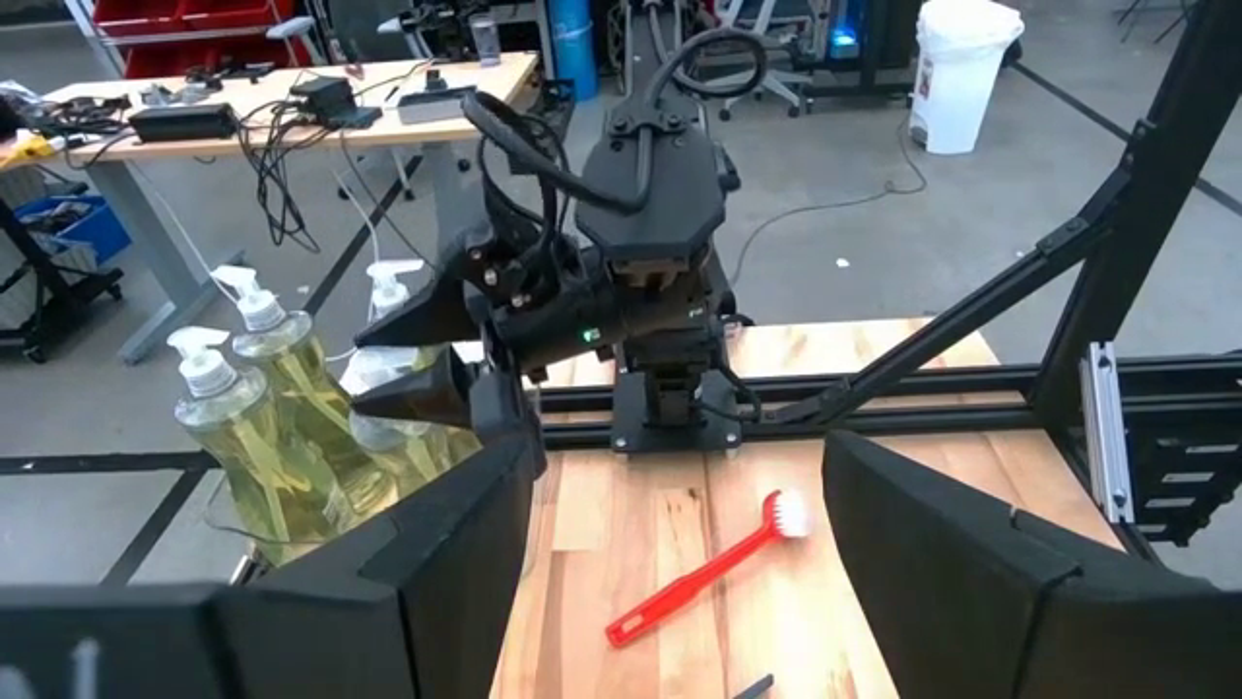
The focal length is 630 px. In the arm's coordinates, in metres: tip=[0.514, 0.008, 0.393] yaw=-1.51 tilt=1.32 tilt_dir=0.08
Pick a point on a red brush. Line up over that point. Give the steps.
Red brush: at (786, 525)
Spot straight below the gripper: below the picture
Gap right in the picture ≈ 0.093 m
Gap up in the picture ≈ 0.272 m
Picture right, in the arm's axes = (cos(yaw), sin(yaw)) = (cos(-1.51), sin(-1.51)) = (0.061, -0.998)
Picture up, in the arm's axes = (-sin(yaw), cos(yaw)) = (0.998, 0.061)
Move = gap right × picture right + gap up × picture up = 0.093 × (0.061, -0.998) + 0.272 × (0.998, 0.061) = (0.277, -0.076) m
Goal = tip + move = (0.514, 0.008) + (0.277, -0.076) = (0.791, -0.068) m
Length of the move = √(0.277² + (-0.076)²) = 0.287 m
Lined up to begin with (within 0.02 m)? 0.287 ≥ 0.02, so no
